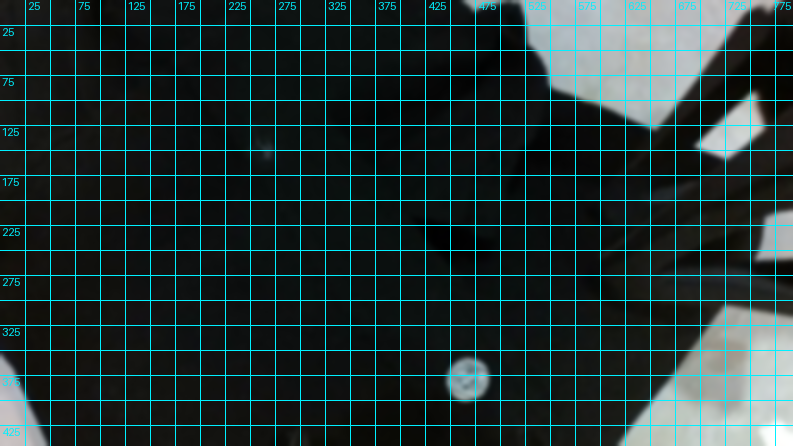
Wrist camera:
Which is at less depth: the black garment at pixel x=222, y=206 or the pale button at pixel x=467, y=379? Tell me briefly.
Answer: The pale button, it seems.
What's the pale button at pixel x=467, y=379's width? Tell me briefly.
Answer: Around 11 mm, I'd say.
